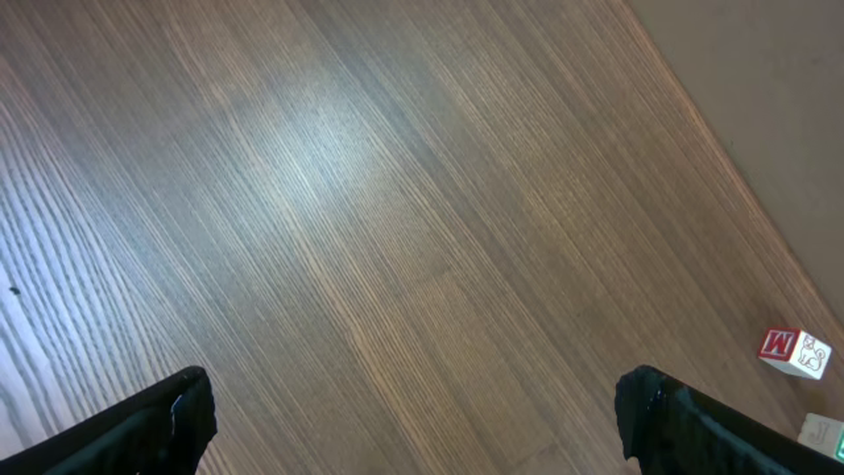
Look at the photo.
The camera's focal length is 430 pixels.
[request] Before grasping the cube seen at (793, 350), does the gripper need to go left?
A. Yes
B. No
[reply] B.
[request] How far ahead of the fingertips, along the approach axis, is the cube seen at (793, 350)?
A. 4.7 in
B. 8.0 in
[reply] B.
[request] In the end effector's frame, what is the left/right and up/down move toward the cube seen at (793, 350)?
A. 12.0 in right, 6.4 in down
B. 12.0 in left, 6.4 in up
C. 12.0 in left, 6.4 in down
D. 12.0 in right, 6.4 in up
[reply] A.
